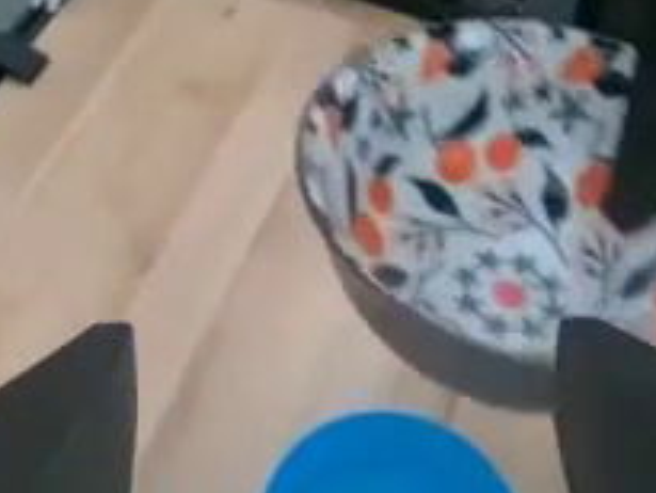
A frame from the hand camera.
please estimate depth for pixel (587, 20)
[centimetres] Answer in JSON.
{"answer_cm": 73.1}
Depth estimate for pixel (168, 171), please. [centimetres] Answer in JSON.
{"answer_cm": 63.3}
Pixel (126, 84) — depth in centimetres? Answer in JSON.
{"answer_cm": 67.1}
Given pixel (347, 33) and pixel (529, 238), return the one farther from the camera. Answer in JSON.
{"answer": "pixel (347, 33)"}
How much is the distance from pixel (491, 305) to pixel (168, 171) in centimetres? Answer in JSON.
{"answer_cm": 38.7}
